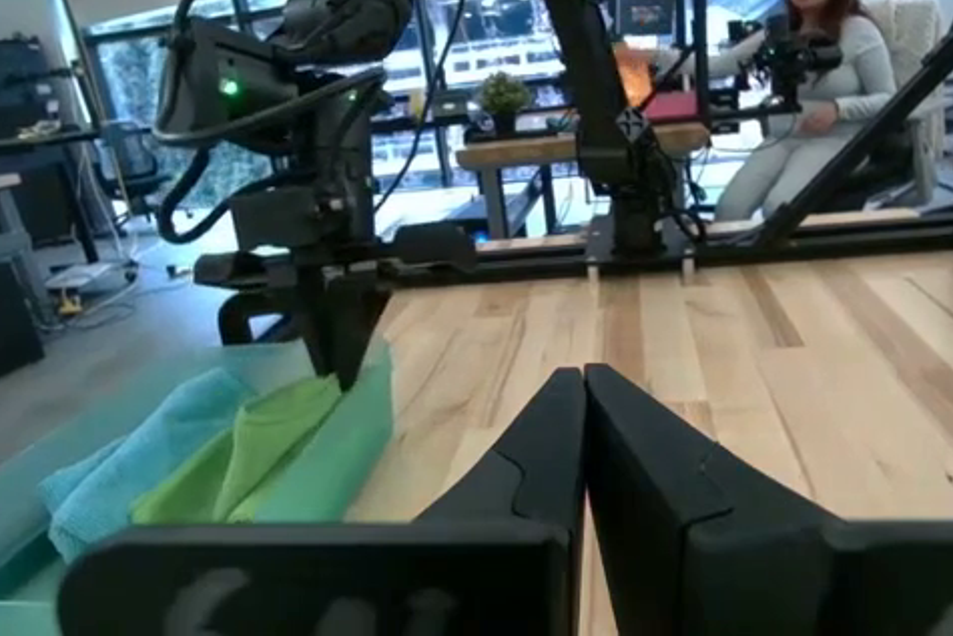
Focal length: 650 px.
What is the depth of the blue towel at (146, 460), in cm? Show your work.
True size ≈ 14.8 cm
Opposite edges: (48, 529), (249, 389)
Size in the image = √((249 − 48)² + (529 − 389)²) = 245 px
Distance = focal length × true size ÷ size in the image = 650 × 14.8 ÷ 245 = 39.3 cm
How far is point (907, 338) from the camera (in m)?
0.529
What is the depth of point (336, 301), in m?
0.421
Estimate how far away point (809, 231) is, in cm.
76.1
